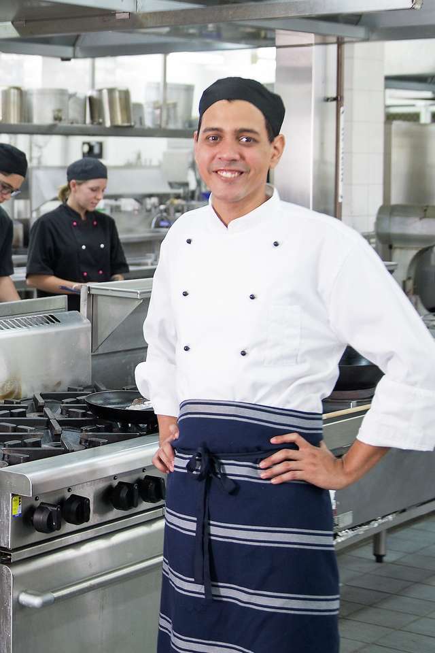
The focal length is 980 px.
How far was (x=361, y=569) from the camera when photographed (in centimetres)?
409

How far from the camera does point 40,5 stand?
9.07ft

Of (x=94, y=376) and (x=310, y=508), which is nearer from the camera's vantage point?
(x=310, y=508)

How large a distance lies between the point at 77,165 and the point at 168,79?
16.5 ft

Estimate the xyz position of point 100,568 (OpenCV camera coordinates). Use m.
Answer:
(-0.29, 0.60, 2.44)

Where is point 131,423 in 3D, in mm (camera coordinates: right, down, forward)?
(-240, 270, 2729)

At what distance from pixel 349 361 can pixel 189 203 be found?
5085 mm

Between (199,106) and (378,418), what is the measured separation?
670 millimetres

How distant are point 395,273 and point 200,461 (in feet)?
12.6

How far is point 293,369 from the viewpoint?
175 centimetres

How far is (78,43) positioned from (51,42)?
12 cm

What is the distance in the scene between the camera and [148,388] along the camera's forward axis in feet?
6.82

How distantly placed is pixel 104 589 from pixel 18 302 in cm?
114

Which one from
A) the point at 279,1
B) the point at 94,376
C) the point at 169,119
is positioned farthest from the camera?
the point at 169,119

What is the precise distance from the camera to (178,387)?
1.93m

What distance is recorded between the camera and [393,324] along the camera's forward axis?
1.70 meters

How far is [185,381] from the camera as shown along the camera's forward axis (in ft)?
6.16

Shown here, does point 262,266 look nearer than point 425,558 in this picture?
Yes

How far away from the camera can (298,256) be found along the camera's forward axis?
1751mm

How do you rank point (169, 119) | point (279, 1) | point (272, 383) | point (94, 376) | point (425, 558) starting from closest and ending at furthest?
point (272, 383), point (279, 1), point (94, 376), point (425, 558), point (169, 119)

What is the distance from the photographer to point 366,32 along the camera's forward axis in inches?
144

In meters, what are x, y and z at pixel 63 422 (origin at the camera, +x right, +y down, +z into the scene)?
(-0.43, 0.27, 2.71)

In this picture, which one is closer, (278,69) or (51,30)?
(51,30)
